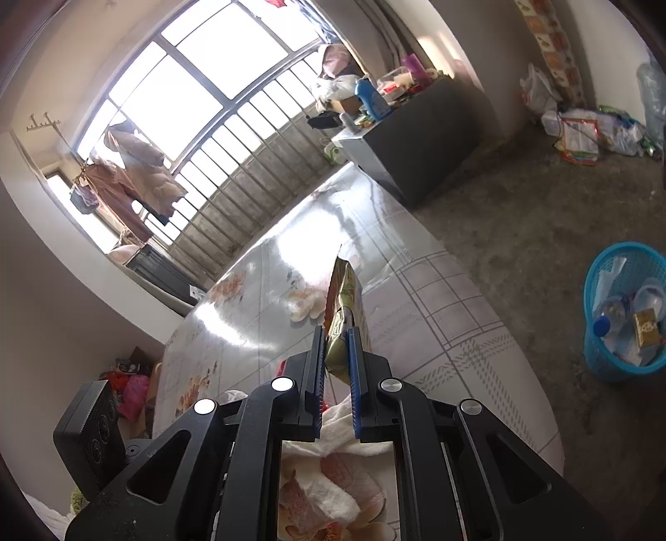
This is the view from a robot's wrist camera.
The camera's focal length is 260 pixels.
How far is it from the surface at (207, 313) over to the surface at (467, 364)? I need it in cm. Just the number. 56.4
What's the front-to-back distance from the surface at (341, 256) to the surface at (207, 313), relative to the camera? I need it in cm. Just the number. 21.2
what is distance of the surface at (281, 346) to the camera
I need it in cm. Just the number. 29.5
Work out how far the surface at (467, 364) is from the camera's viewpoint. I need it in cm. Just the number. 15.4
